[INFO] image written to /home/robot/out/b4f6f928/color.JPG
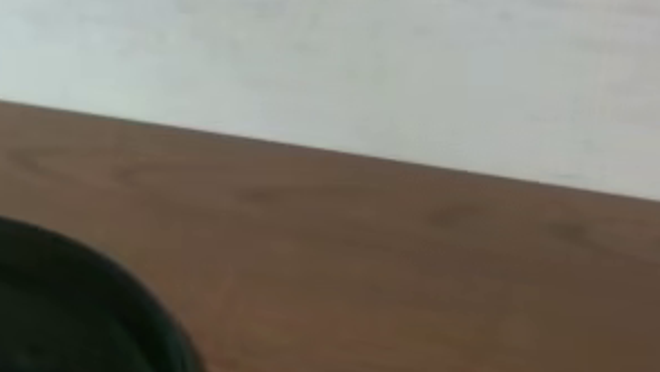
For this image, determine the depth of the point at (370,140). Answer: 60.7 centimetres
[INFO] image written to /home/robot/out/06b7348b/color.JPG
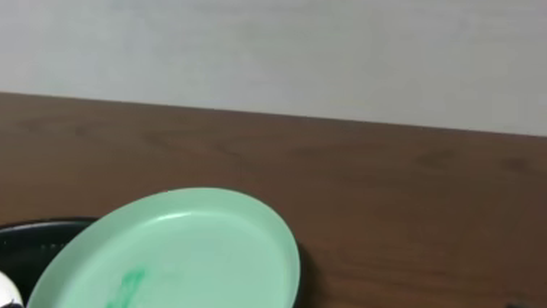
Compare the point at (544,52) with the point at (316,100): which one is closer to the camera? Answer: The point at (544,52)
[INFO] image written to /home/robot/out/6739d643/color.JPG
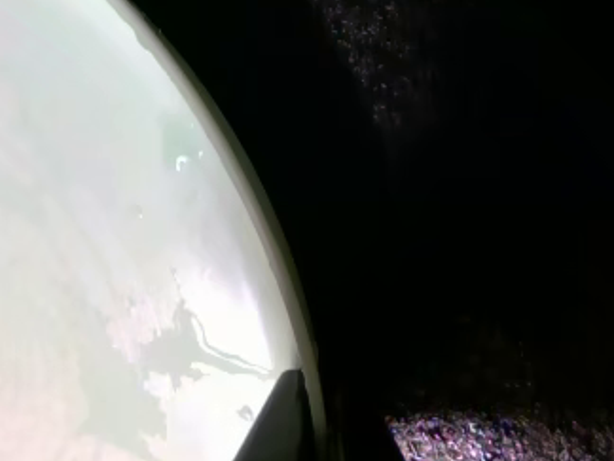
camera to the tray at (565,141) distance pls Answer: 8.0 centimetres
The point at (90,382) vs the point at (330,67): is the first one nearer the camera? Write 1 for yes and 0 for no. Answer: 0
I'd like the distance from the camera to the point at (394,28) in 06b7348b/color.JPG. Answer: 54.5 centimetres
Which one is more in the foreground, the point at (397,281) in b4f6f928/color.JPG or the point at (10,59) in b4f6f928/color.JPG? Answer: The point at (397,281) in b4f6f928/color.JPG
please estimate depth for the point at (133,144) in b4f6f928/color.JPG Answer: 59.0 centimetres
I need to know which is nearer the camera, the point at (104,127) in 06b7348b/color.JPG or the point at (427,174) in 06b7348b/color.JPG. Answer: The point at (427,174) in 06b7348b/color.JPG
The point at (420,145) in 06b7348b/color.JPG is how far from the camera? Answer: 54.4 centimetres
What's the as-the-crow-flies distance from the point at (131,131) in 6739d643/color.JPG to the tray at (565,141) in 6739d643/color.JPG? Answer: 6.5 centimetres
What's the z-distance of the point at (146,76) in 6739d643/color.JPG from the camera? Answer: 9.5 centimetres
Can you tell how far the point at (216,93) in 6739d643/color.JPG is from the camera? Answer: 9.2 centimetres
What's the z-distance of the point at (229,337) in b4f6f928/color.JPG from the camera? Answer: 38.2 centimetres
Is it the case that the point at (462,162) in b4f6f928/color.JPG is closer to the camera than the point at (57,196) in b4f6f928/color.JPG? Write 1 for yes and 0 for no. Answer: 0
